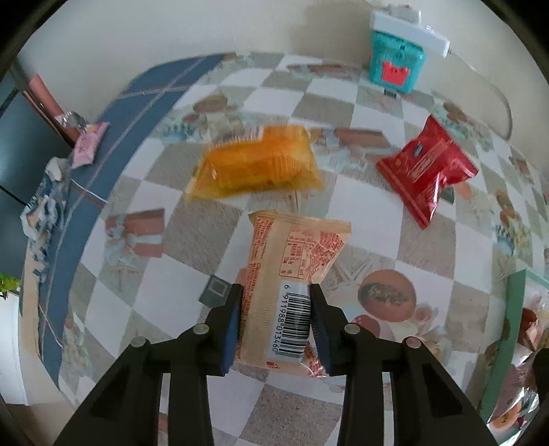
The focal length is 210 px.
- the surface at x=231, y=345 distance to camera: 8.0 centimetres
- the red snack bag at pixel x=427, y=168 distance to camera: 13.1 centimetres
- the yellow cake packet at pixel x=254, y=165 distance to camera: 14.7 centimetres
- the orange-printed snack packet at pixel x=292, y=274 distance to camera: 10.5 centimetres
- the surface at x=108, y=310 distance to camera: 15.2 centimetres
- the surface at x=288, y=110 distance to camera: 21.2 centimetres
